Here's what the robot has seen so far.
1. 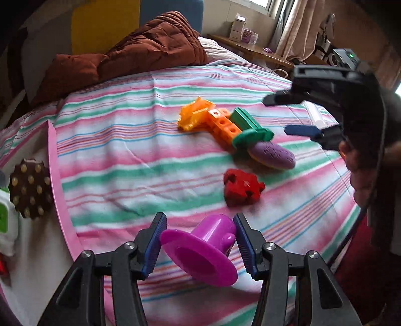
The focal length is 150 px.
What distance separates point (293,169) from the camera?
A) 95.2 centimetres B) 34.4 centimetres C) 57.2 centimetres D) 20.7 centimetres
D
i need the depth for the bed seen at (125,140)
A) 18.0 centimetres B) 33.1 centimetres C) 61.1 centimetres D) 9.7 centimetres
A
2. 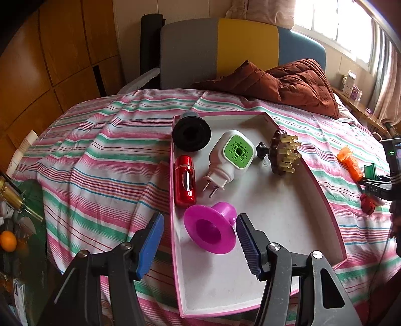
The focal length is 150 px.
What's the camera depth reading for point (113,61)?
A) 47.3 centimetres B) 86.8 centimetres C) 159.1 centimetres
B
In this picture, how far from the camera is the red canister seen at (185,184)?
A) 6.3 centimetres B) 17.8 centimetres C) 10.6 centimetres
B
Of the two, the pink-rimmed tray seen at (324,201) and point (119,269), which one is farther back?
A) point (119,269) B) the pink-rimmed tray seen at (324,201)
B
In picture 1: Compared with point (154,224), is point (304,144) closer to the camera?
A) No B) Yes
A
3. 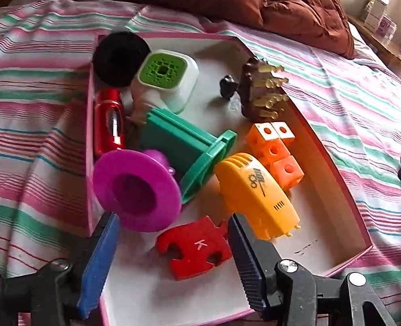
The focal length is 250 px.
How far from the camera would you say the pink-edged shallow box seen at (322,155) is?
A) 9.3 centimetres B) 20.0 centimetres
B
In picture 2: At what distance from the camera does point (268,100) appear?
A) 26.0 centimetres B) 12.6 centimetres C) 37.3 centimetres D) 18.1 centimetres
C
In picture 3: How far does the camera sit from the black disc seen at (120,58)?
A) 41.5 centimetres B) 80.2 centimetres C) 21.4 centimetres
C
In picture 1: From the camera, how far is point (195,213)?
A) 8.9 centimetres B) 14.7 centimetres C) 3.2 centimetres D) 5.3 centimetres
B
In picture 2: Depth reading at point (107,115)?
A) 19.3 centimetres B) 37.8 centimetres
B
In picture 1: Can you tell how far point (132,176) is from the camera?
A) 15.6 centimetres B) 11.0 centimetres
A
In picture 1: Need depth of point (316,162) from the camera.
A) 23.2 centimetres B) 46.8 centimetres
A
